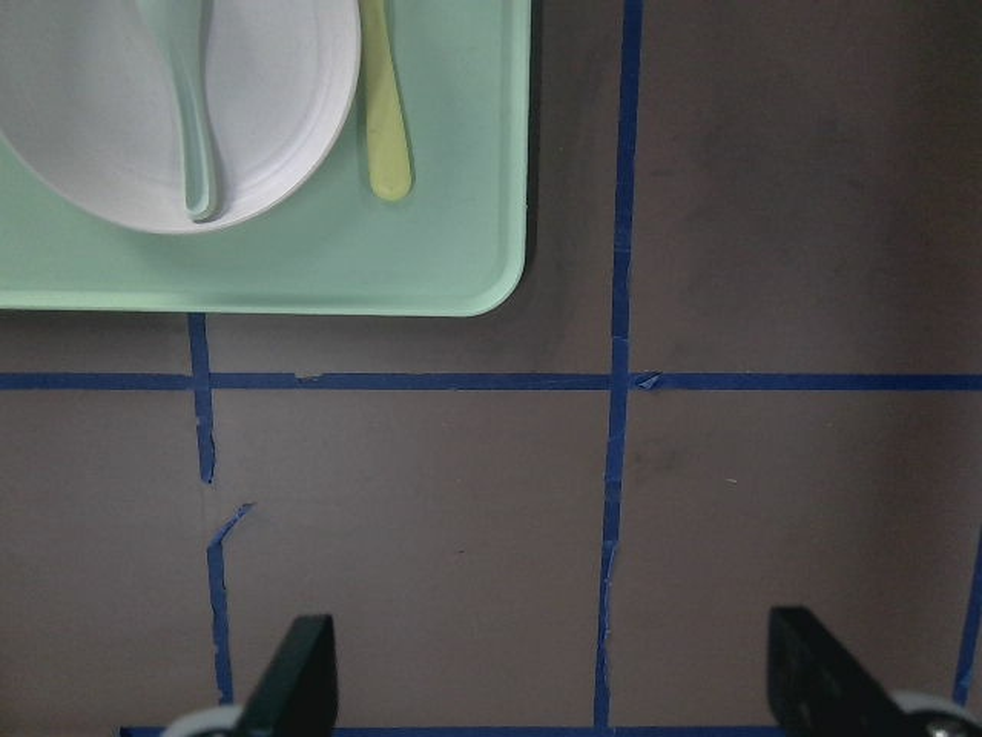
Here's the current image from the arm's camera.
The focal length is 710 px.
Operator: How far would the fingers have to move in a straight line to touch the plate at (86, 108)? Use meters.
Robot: Something like 0.372 m.
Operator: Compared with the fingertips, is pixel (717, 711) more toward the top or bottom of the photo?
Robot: Pixel (717, 711) is nearer the bottom of the photo than the fingertips.
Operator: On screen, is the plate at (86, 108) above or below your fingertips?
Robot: The plate at (86, 108) appears above the fingertips in the frame.
